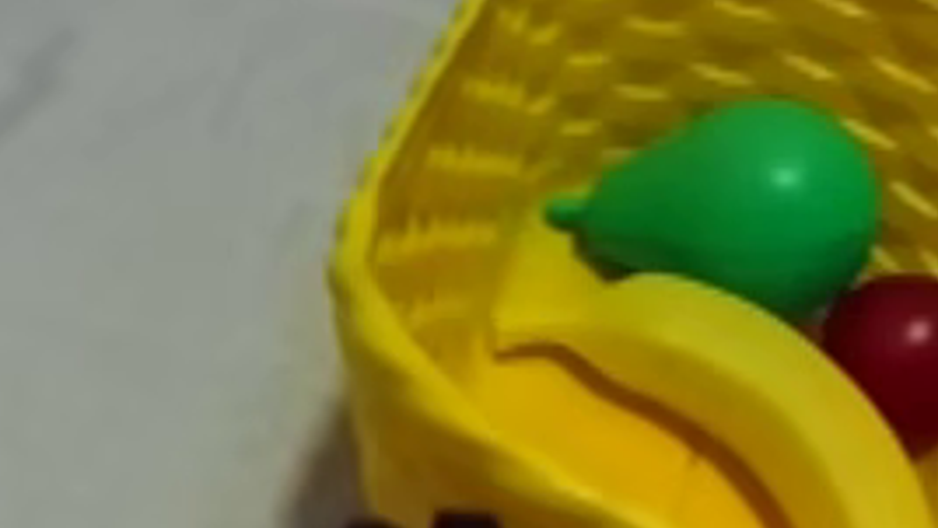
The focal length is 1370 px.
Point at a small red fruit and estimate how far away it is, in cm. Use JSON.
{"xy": [904, 337], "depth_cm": 33.5}
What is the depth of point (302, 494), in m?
0.31
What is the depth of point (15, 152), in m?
0.38
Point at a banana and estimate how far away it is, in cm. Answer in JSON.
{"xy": [673, 337], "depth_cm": 32.9}
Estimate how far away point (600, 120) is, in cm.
38.6
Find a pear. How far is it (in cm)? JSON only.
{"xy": [740, 204], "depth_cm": 34.4}
